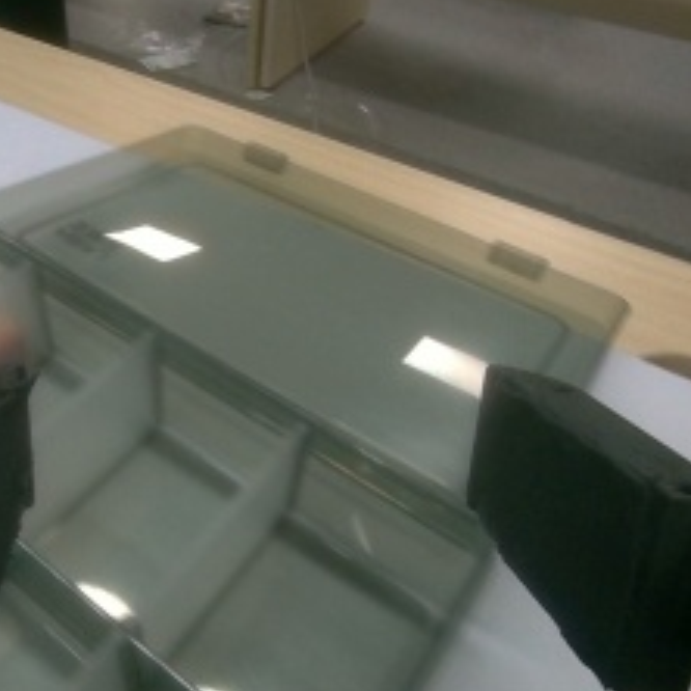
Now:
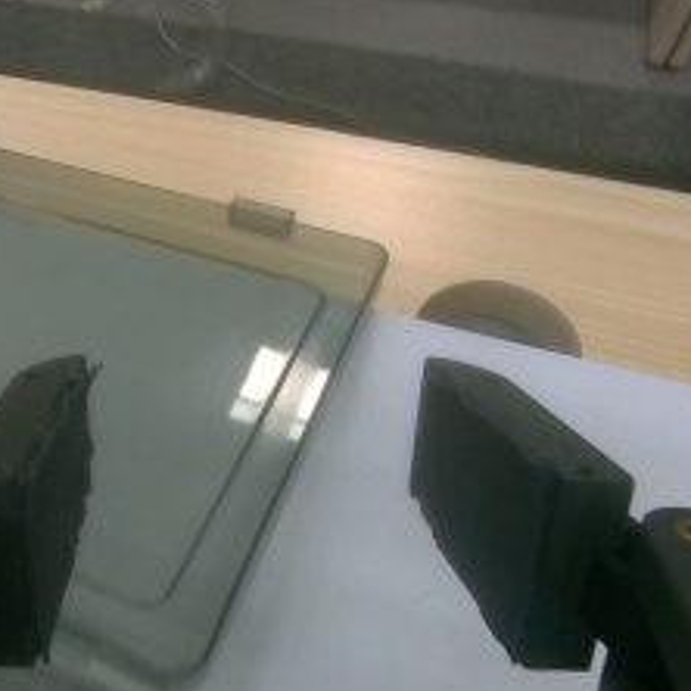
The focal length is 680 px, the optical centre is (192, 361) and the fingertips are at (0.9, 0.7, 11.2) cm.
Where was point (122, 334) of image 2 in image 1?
[397, 321]
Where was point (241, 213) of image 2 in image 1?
[502, 253]
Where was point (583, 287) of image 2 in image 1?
out of view
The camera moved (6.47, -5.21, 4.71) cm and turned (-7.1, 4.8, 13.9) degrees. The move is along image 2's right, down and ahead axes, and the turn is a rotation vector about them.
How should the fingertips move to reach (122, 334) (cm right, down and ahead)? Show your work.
Match in image 1: (397, 321)
Lens distortion: small
Corrected for the turn = (397, 321) rotated by (7.1, -4.8, -13.9) degrees = (314, 196)
Parallax in x = 314 - 122 = 192 px
Pixels from centre = 314 - 192 = 122 px
Depth = (focal length * move right - pixels from centre * move ahead) / parallax = (680 * 6.47 - 122 * 4.71) / 192 = (4399.6 - 574.62) / 192 = 3824.98 / 192 = 19.9 cm
Right of the camera = (x - centre x) * depth / focal length = (122 - 192) * 19.9 / 680 = -2.0 cm
Down from the camera = (y - centre y) * depth / focal length = (334 - 361) * 19.9 / 680 = -0.8 cm
From the fingertips = (right, down, depth) - fingertips = (-2.0, -0.8, 19.9) - (0.9, 0.7, 11.2) = (-2.9, -1.5, 8.7) cm
Between the fingers? no
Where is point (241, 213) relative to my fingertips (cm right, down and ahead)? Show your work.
Match in image 1: (502, 253)
Lens distortion: small
Corrected for the turn = (502, 253) rotated by (7.1, -4.8, -13.9) degrees = (400, 105)
Parallax in x = 400 - 241 = 159 px
Pixels from centre = 400 - 192 = 208 px
Depth = (focal length * move right - pixels from centre * move ahead) / parallax = (680 * 6.47 - 208 * 4.71) / 159 = (4399.6 - 979.68) / 159 = 3419.92 / 159 = 21.5 cm
Right of the camera = (x - centre x) * depth / focal length = (241 - 192) * 21.5 / 680 = 1.5 cm
Down from the camera = (y - centre y) * depth / focal length = (213 - 361) * 21.5 / 680 = -4.7 cm
From the fingertips = (right, down, depth) - fingertips = (1.5, -4.7, 21.5) - (0.9, 0.7, 11.2) = (0.6, -5.4, 10.3) cm
Between the fingers? no
